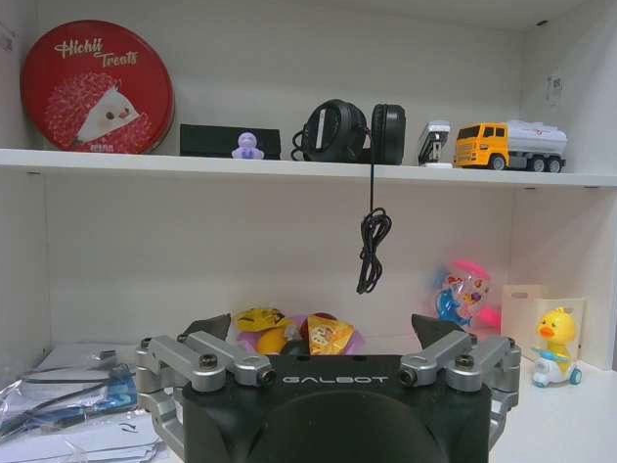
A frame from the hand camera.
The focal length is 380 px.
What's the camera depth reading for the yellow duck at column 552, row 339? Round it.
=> Looks like 62 cm.
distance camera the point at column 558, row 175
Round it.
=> I'd say 63 cm.
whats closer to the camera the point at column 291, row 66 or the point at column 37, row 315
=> Closer: the point at column 37, row 315
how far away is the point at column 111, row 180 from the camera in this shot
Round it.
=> The point at column 111, row 180 sits about 68 cm away.
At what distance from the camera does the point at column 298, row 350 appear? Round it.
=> I'd say 62 cm.
